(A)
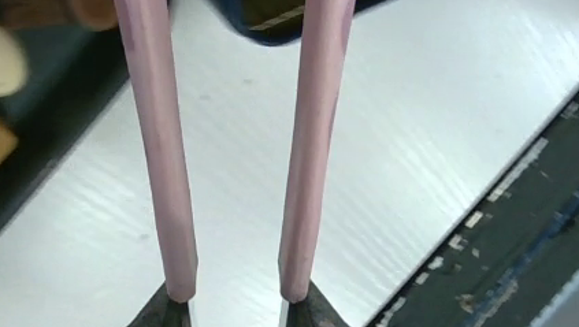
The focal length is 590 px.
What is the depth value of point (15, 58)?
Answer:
Estimated at 8 inches.
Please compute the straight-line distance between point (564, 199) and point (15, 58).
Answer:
About 13 inches.
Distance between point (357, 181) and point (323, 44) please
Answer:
The distance is about 9 inches.
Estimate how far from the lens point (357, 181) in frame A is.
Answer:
Close to 12 inches.
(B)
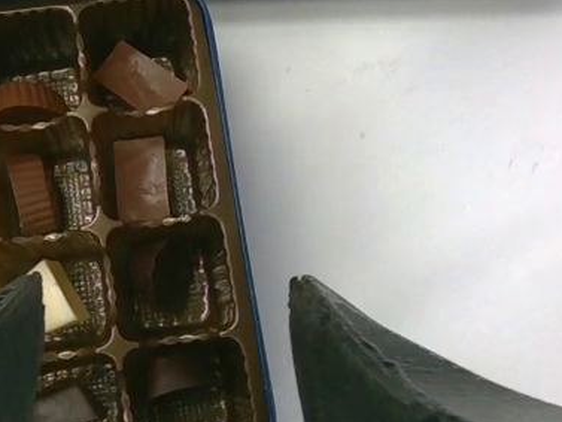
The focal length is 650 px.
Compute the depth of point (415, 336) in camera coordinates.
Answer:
11 inches.
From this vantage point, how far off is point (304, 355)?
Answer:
Looks like 5 inches.
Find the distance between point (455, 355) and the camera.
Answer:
It's 11 inches away.
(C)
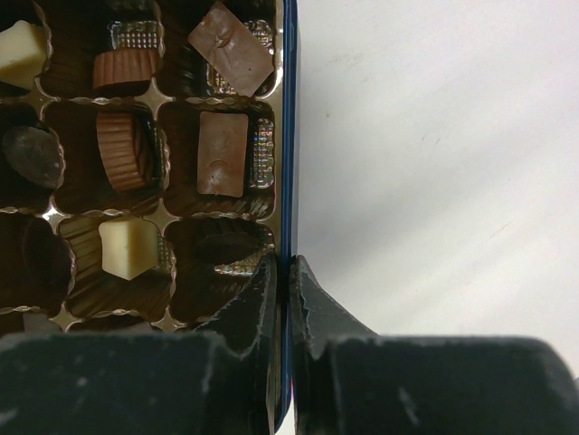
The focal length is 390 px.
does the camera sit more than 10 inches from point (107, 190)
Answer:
Nope.
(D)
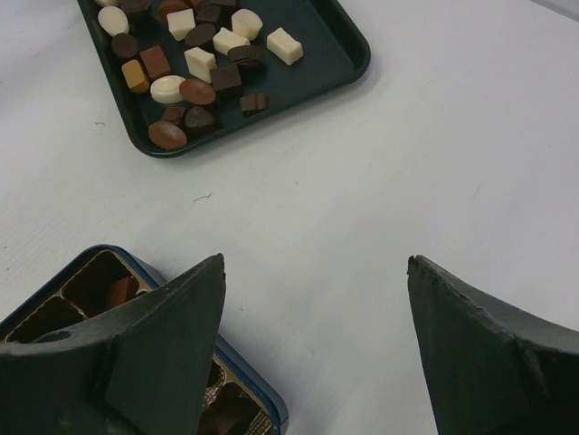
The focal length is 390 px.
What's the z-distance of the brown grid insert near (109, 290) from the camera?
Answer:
Depth: 12 inches.
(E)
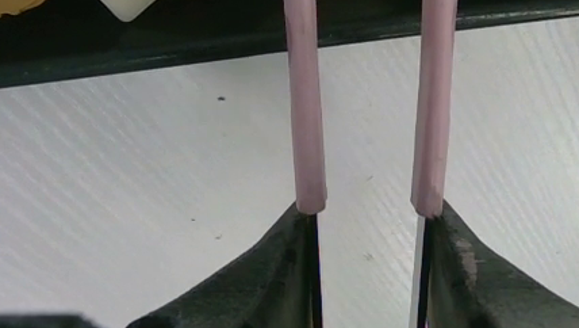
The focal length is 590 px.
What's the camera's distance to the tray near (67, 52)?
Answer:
It's about 6 inches away.
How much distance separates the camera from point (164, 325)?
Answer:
Approximately 3 inches.
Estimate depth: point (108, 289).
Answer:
About 9 inches.
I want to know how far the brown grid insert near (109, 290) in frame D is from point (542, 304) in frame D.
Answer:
approx 13 inches
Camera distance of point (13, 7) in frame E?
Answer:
About 6 inches.
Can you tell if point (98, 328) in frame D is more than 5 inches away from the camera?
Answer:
Nope.
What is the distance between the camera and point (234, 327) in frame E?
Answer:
About 3 inches from the camera.
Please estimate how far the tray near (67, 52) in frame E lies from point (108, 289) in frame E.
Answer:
My estimate is 4 inches.
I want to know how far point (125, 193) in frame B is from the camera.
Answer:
Roughly 10 inches from the viewpoint.
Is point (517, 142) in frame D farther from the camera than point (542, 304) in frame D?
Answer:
Yep.
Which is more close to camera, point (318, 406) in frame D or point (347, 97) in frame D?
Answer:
Closer: point (318, 406) in frame D
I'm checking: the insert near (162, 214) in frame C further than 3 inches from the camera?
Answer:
Yep.
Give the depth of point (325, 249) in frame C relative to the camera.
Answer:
Roughly 10 inches from the viewpoint.
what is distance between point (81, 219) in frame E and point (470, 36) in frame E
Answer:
About 6 inches, straight-line.
